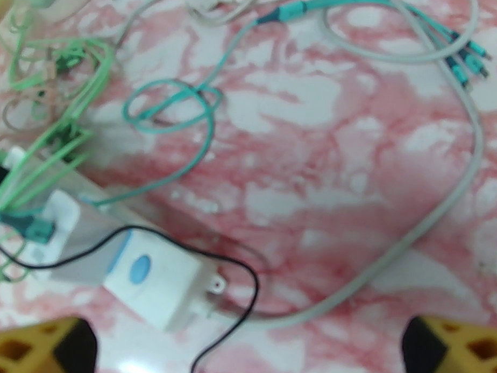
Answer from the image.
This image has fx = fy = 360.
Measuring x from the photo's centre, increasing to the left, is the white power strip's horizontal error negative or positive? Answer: Positive.
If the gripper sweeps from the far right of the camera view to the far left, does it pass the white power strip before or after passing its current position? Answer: After.
